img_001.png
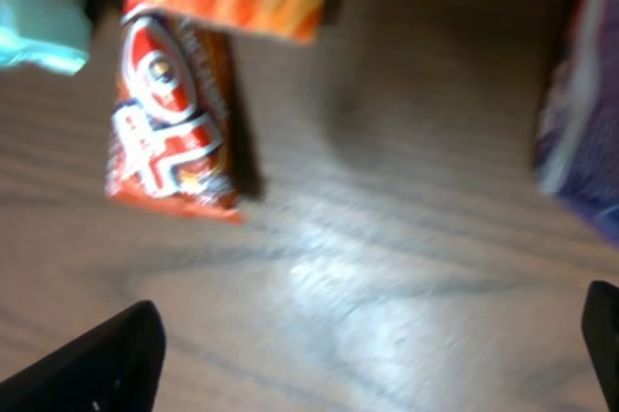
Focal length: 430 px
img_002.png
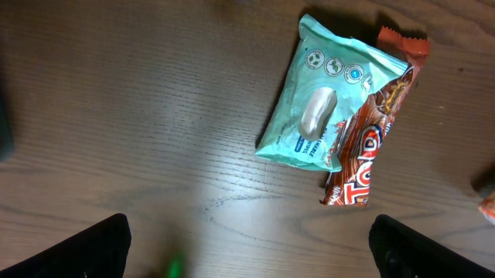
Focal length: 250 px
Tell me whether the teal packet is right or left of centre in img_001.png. Left
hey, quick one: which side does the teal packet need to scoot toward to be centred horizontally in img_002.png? Left
